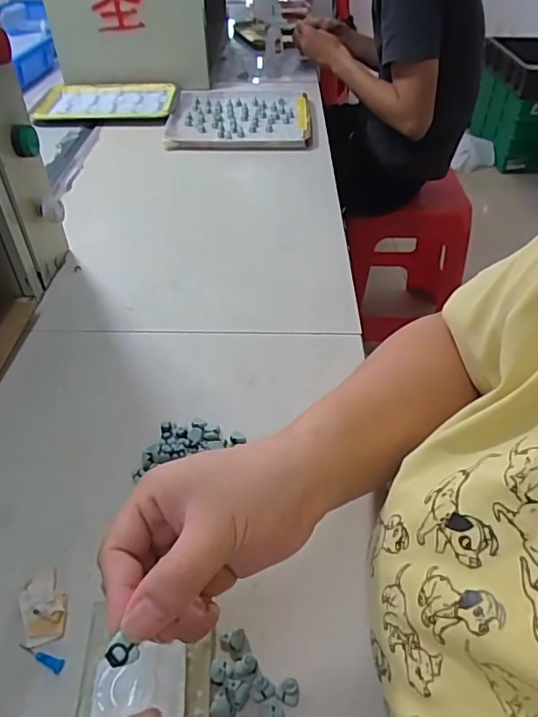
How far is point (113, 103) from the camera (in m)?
0.94
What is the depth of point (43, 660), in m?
0.28
